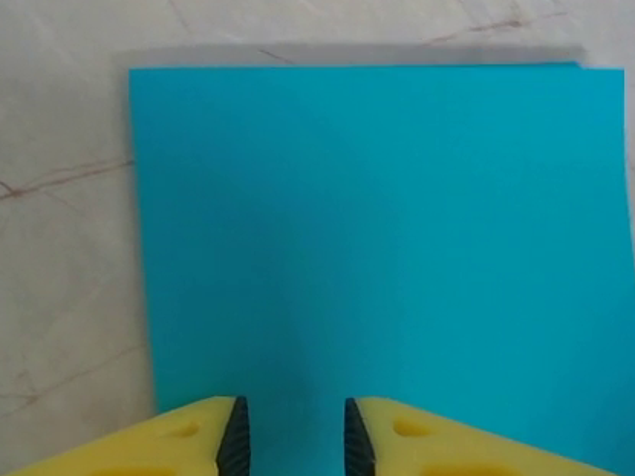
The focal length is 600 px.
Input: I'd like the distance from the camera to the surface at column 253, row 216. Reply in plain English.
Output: From the viewpoint of this photo, the surface at column 253, row 216 is 3.8 in away.
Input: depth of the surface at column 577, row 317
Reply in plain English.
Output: In this image, the depth of the surface at column 577, row 317 is roughly 5.2 in.
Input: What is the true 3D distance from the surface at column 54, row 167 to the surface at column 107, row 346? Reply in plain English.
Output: The segment joining the surface at column 54, row 167 and the surface at column 107, row 346 has a length of 1.1 in.
